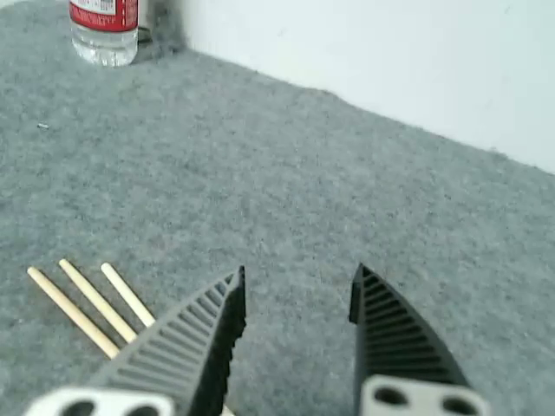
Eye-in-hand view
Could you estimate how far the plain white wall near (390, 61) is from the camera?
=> ~39.9 cm
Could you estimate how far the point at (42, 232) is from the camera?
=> ~24.6 cm
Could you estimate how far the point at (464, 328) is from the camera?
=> ~25.0 cm
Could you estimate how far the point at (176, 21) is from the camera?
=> ~44.6 cm
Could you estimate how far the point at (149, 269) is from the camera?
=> ~23.9 cm
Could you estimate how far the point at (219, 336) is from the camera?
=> ~9.8 cm
